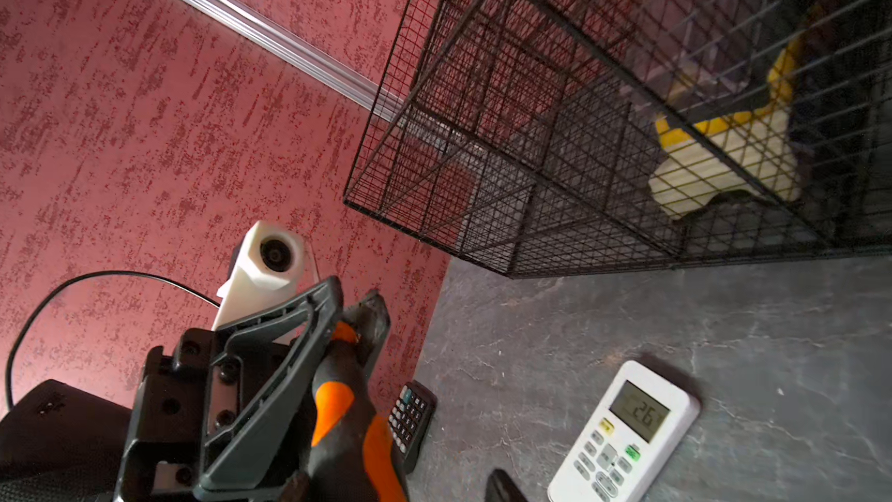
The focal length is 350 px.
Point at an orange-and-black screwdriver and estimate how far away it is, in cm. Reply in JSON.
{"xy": [354, 459], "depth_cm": 9.2}
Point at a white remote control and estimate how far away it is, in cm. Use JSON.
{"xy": [640, 421], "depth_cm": 25.2}
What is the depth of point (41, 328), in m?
0.534
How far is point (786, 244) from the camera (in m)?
0.221
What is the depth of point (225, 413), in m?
0.137
